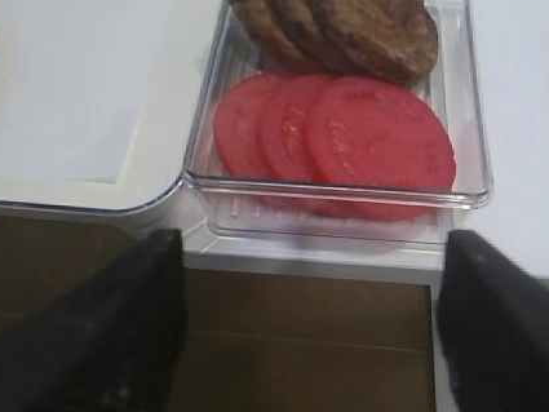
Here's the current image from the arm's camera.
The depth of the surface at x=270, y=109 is 30.9cm.
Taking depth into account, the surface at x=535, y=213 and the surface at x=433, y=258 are 6.0cm apart.
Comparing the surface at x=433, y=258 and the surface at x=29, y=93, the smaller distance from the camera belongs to the surface at x=433, y=258.
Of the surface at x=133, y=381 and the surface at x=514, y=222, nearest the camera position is the surface at x=133, y=381.
